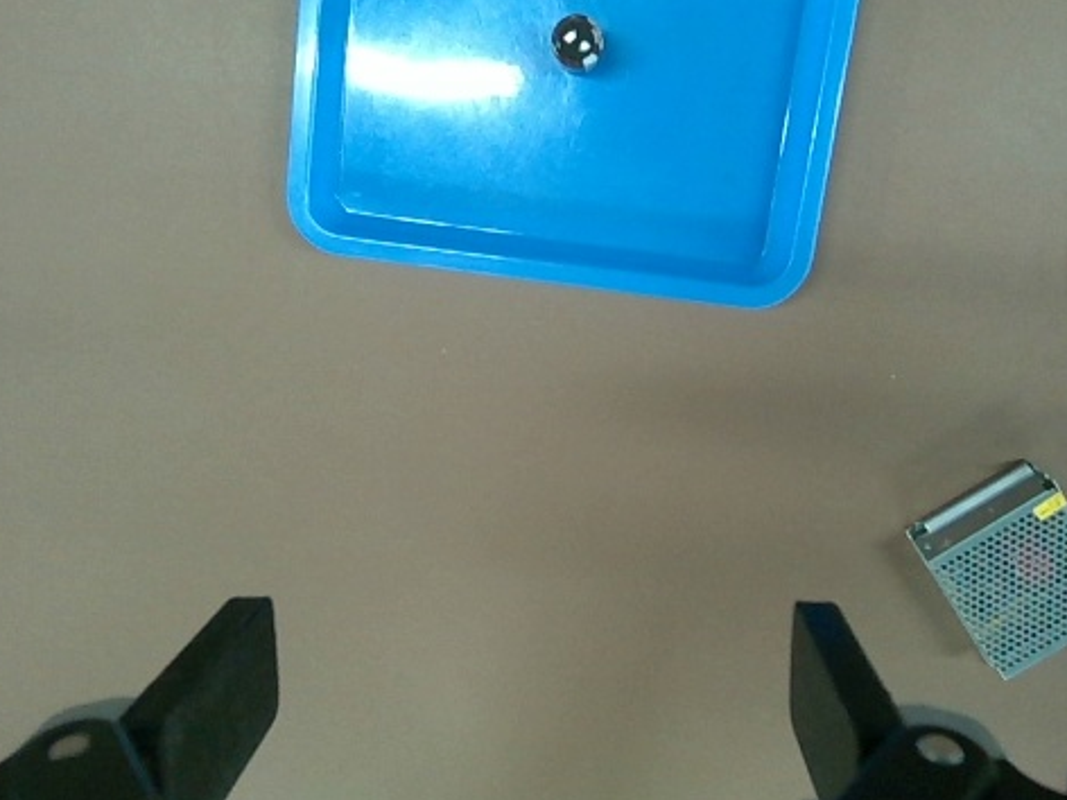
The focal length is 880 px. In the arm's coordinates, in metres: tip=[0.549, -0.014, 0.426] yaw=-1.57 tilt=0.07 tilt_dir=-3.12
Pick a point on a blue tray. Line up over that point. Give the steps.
Blue tray: at (658, 170)
Spot straight below the gripper: (572, 308)
Offset right in the image ~ 0.058 m
Offset up in the image ~ 0.090 m
Image right, in the arm's axes = (cos(yaw), sin(yaw)) = (cos(-1.57), sin(-1.57)) = (0.001, -1.000)
Image up, in the arm's axes = (-sin(yaw), cos(yaw)) = (1.000, 0.001)
Move = offset right * image right + offset up * image up = 0.058 * (0.001, -1.000) + 0.090 * (1.000, 0.001) = (0.090, -0.058) m
New position = tip + move = (0.549, -0.014) + (0.090, -0.058) = (0.639, -0.072) m
Distance to move = sqrt(0.090**2 + (-0.058)**2) = 0.107 m
Already lined up (within 0.02 m)? 0.107 >= 0.02, so no
